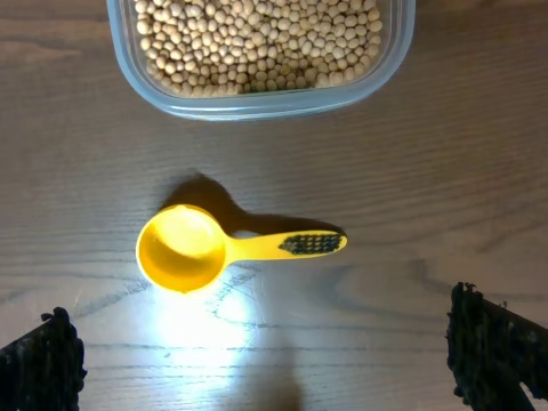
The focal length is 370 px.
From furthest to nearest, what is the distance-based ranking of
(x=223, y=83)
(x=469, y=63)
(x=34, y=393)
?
(x=469, y=63), (x=223, y=83), (x=34, y=393)

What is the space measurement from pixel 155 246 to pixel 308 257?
116mm

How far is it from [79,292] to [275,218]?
6.96 inches

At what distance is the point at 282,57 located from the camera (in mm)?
230

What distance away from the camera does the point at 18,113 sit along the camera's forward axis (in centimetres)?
26.8

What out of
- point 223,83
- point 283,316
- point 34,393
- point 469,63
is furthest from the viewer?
point 283,316

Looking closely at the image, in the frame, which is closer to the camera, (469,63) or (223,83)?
(223,83)

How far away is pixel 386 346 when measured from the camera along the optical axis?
319 millimetres

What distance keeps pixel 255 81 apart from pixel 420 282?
0.21 meters

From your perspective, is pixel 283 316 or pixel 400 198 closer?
pixel 400 198

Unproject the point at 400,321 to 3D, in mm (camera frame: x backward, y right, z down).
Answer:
(-314, 104, 96)

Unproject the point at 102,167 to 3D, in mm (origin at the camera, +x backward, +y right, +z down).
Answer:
(-279, -133, -30)

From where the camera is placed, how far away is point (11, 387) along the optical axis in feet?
0.22

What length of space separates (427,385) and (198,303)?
0.21 metres

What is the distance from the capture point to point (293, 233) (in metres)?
0.28

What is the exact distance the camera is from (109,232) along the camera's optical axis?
29.0 centimetres

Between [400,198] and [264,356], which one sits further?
[264,356]

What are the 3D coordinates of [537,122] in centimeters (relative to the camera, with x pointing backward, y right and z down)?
(-28.0, 19.2, -6.1)

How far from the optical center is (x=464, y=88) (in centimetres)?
27.3

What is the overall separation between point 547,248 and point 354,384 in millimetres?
191

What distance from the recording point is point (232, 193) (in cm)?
28.6

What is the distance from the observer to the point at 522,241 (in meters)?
0.30

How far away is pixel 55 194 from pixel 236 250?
5.99 inches
